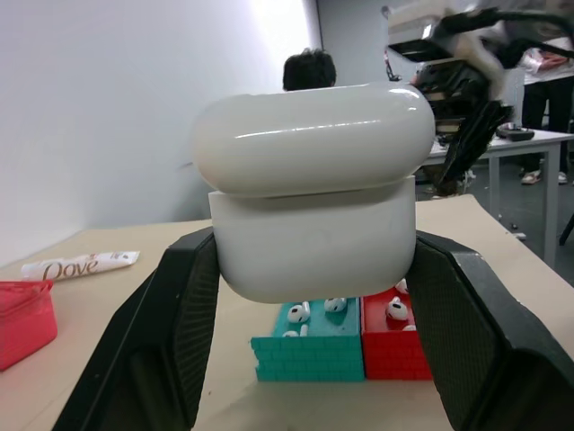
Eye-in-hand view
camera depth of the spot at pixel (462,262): 7.2cm
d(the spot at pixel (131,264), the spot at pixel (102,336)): 57.3cm
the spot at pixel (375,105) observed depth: 7.4cm
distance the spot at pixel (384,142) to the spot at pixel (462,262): 3.0cm
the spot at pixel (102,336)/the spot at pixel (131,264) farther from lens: the spot at pixel (131,264)
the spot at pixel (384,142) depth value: 7.3cm
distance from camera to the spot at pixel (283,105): 7.6cm
